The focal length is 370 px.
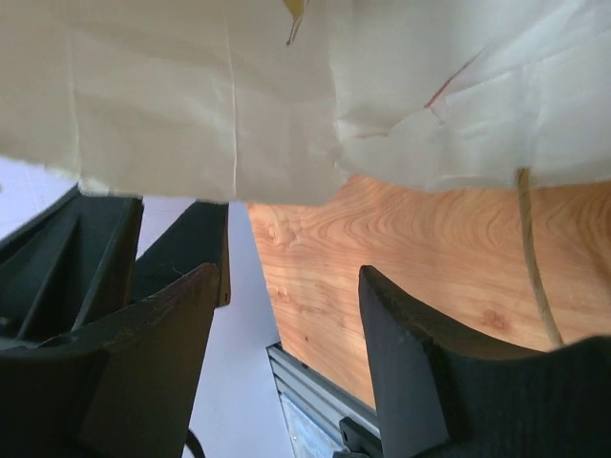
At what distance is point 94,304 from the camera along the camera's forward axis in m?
0.124

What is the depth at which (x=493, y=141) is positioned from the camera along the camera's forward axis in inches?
6.68

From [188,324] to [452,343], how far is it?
0.075 metres

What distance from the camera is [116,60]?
0.129 metres

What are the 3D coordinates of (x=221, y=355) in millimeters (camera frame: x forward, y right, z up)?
(546, -121, -190)

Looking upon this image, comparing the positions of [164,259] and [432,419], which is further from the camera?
[164,259]

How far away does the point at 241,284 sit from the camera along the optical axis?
56.0 cm

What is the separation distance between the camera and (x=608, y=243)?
0.140 m

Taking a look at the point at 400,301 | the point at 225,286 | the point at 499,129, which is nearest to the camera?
the point at 400,301

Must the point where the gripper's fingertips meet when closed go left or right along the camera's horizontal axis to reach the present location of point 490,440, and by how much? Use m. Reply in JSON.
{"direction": "right", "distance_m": 0.034}

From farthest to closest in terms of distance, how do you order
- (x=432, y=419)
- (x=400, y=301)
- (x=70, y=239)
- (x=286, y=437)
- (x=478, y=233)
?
(x=286, y=437) > (x=478, y=233) > (x=70, y=239) > (x=400, y=301) > (x=432, y=419)

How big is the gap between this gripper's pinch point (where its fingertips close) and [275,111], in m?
0.076

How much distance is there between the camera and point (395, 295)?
0.360 ft

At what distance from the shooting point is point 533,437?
45mm

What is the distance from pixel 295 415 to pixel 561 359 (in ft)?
1.829

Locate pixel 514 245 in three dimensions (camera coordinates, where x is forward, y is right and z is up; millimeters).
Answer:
(174, 100, -9)

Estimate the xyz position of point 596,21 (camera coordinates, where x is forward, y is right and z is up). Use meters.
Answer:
(0.127, 0.101, 0.071)

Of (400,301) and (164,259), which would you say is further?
(164,259)

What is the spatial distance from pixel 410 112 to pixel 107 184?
6.02 inches

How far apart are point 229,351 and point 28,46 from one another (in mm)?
503

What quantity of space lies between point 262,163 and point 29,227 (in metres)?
0.096

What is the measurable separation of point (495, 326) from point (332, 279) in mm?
162

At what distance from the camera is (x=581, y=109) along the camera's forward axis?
137 mm

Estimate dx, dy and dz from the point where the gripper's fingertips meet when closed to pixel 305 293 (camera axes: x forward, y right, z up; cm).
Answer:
(24.9, 1.0, -5.2)

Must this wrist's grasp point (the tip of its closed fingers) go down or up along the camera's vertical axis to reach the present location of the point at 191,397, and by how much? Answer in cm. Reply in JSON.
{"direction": "down", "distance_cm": 3.4}

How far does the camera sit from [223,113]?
154 mm

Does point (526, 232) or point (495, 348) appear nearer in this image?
point (495, 348)
